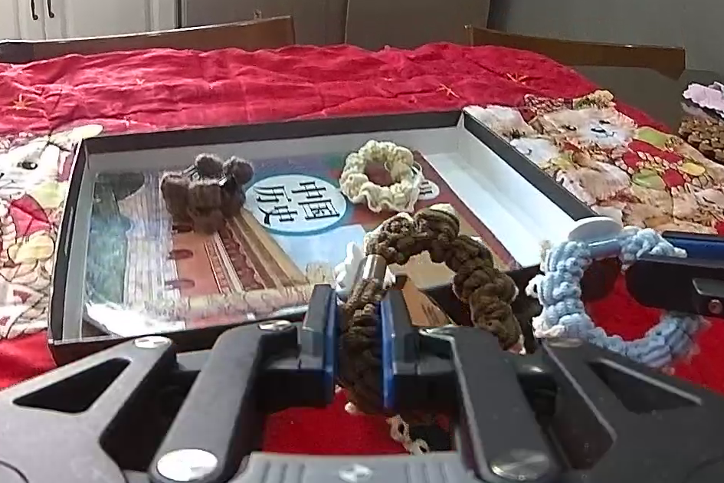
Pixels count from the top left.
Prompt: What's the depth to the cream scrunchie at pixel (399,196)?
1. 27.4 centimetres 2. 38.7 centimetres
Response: 2

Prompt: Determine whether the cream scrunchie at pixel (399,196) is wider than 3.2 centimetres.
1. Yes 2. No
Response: 1

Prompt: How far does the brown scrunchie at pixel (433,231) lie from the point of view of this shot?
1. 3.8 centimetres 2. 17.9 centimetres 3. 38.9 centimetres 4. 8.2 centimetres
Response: 2

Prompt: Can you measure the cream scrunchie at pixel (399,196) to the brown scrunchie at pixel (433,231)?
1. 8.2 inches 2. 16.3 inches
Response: 1

